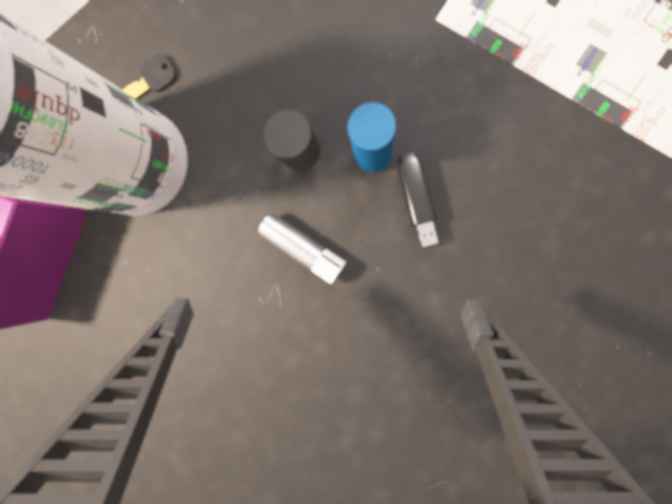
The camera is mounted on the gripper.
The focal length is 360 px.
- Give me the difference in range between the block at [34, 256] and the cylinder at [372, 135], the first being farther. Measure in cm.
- Looks like 4.4cm.
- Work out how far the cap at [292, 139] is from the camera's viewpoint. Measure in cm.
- I'd estimate 18.0cm.
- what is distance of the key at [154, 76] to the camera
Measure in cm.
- Maybe 21.8cm.
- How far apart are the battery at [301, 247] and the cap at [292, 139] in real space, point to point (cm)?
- I get 5.5cm.
